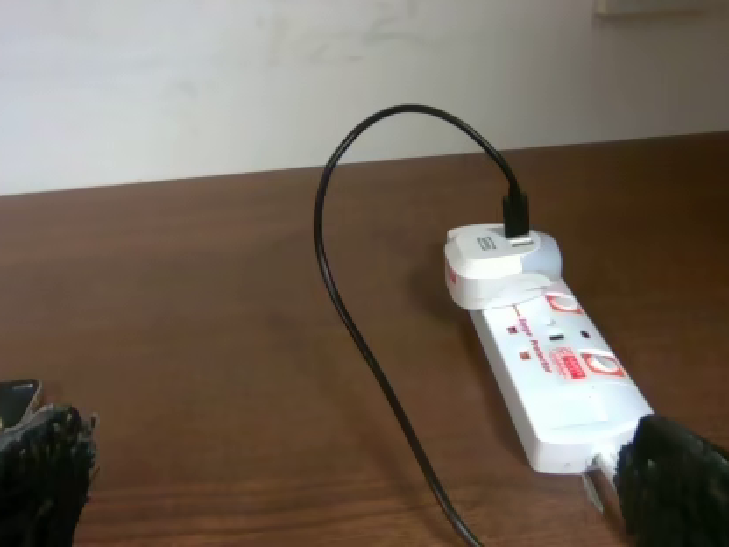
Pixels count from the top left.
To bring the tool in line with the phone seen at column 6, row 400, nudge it left.
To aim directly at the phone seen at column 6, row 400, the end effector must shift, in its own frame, down.
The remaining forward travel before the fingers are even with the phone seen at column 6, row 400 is 7.4 inches.
